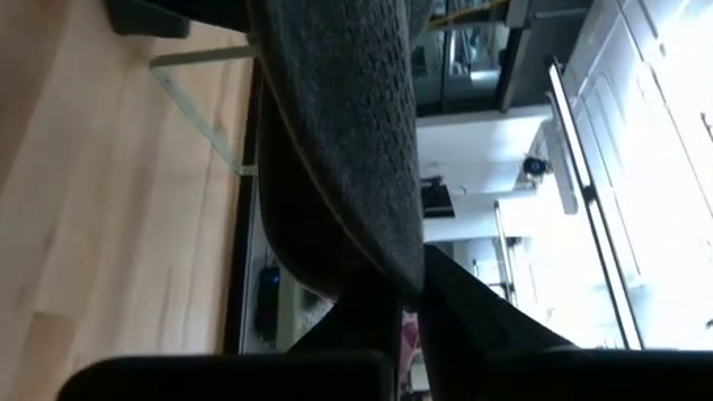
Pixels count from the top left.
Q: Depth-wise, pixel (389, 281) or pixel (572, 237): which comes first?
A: pixel (389, 281)
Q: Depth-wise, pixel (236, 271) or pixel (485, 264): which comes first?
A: pixel (236, 271)
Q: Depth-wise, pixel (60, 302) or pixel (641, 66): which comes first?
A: pixel (60, 302)
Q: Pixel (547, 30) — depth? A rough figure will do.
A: about 12 feet
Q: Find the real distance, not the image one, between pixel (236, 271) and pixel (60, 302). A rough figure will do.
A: about 1 foot
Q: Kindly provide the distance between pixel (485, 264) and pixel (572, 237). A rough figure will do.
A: about 3 feet
